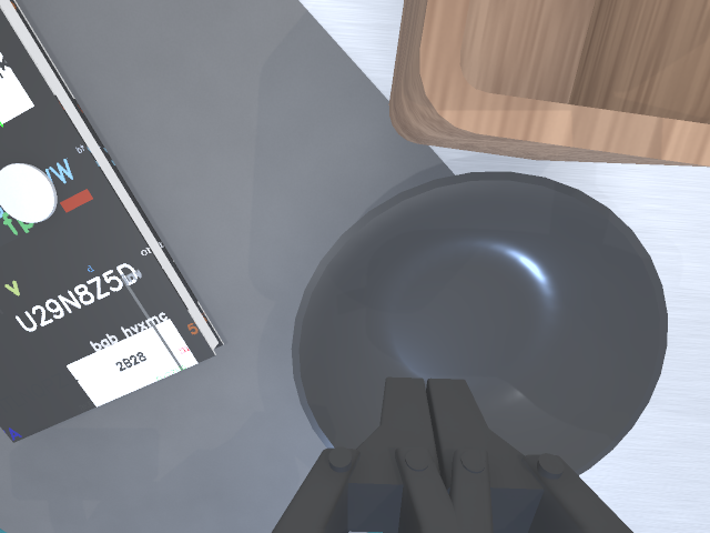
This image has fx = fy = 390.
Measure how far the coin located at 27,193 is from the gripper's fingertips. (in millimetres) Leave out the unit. 176
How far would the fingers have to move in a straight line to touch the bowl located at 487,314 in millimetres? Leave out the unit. 92
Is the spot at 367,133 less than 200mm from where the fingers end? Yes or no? Yes.
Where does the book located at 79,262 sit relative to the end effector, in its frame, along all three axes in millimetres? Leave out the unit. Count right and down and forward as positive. [-141, -2, +74]
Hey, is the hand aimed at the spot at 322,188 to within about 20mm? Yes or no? No.
